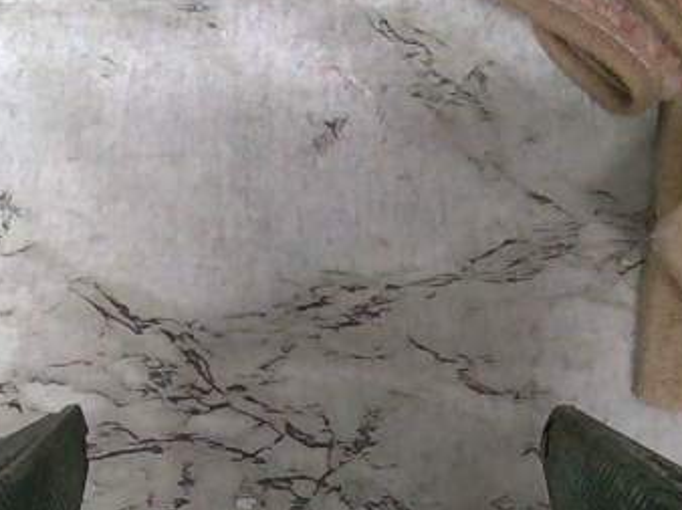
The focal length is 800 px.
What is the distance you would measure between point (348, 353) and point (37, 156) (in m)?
0.092

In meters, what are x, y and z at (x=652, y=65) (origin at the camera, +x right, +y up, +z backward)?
(0.074, 0.045, -0.194)

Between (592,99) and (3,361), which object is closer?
(3,361)

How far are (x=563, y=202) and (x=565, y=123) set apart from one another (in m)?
0.022

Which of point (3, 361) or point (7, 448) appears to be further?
point (3, 361)

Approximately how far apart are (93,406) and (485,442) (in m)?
0.090

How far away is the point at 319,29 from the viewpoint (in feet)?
0.712

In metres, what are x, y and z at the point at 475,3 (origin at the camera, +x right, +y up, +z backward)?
(0.036, 0.068, -0.222)

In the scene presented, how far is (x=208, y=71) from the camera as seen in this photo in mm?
210

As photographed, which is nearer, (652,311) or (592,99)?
(652,311)

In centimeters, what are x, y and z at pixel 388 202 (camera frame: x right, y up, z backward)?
(1.2, 1.3, -20.0)

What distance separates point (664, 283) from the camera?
186mm

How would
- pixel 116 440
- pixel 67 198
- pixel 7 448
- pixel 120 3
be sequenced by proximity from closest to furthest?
pixel 7 448
pixel 116 440
pixel 67 198
pixel 120 3

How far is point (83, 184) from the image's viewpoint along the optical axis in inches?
7.75

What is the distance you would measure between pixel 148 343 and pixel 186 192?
1.55 inches

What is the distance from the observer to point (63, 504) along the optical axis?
0.132 m

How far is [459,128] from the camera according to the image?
20.9 cm

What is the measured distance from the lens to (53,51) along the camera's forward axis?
21.0 cm

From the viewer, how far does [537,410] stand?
18.3cm

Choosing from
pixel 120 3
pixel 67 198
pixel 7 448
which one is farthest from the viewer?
pixel 120 3

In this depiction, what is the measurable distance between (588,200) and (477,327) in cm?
4.5

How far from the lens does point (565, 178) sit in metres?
0.205
